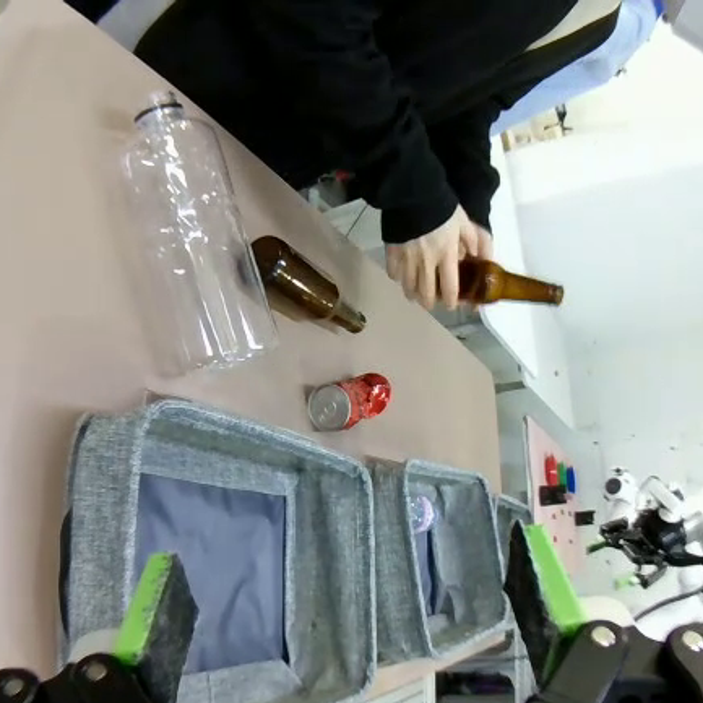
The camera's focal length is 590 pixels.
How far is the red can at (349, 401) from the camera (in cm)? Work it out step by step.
Actual size ≈ 4.6 cm
Edge pixels: (344, 381), (356, 423)
Apparent size = √((356 − 344)² + (423 − 381)²) = 44 px
Depth = focal length × actual size / apparent size = 590 × 4.6 / 44 = 61.7 cm
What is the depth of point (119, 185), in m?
0.44
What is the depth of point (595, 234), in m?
2.32
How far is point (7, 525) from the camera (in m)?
0.32
